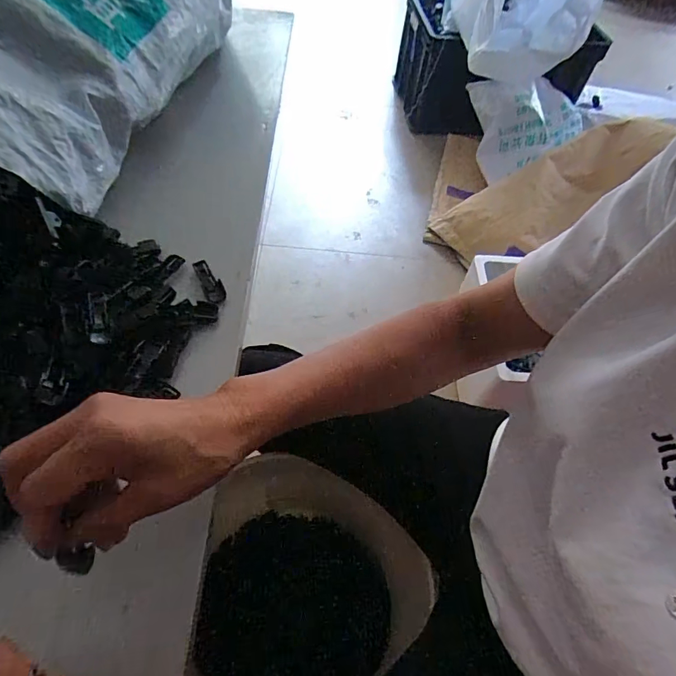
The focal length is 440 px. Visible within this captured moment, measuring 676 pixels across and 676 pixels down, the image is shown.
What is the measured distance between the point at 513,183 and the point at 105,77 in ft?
3.648

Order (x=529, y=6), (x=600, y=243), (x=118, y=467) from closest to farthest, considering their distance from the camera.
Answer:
(x=118, y=467), (x=600, y=243), (x=529, y=6)

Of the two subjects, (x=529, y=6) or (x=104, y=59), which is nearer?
(x=104, y=59)

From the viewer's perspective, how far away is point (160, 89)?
19.54 inches

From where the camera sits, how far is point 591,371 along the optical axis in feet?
0.846

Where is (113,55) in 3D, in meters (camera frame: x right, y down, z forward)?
(-0.230, -0.289, 0.453)

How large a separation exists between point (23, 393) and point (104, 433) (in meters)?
0.153

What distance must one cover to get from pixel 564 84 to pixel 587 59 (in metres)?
0.085

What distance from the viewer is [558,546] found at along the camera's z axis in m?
0.258

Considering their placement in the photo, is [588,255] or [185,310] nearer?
[588,255]

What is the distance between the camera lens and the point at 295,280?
1204 millimetres

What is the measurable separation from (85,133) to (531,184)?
3.808 feet

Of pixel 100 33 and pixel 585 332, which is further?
pixel 100 33

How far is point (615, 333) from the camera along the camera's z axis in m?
0.252

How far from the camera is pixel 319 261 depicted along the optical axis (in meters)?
1.231

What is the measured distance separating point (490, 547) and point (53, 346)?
37.6 centimetres

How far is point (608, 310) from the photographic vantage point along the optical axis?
255 mm

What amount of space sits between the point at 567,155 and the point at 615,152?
0.400 ft

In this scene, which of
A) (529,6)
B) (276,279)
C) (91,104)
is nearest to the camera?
(91,104)

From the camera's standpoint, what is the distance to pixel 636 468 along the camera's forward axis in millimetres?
230

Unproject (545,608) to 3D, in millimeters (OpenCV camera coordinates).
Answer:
(132, 172, 281)

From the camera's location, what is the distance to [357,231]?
4.325ft

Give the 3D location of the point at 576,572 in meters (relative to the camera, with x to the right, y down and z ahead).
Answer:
(0.131, 0.129, 0.243)
